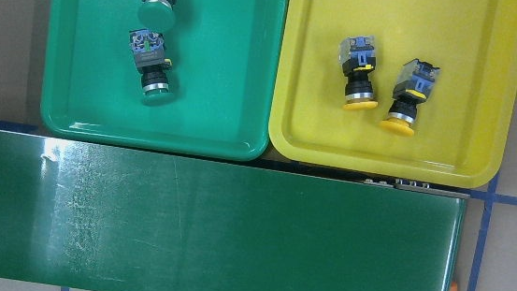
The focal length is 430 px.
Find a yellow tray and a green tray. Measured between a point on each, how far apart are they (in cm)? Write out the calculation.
Yellow tray: pixel (457, 26), depth ≈ 49.7 cm
Green tray: pixel (222, 43), depth ≈ 49.6 cm
Difference in the image plane ≈ 27.0 cm
Depth difference = 49.7 - 49.6 = 0.1 cm
Distance = √(difference in the image plane² + depth difference²) = √(27.0² + 0.1²) = 27.0 cm
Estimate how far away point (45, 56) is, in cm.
47.3
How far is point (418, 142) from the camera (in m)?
0.510
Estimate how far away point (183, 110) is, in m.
0.503
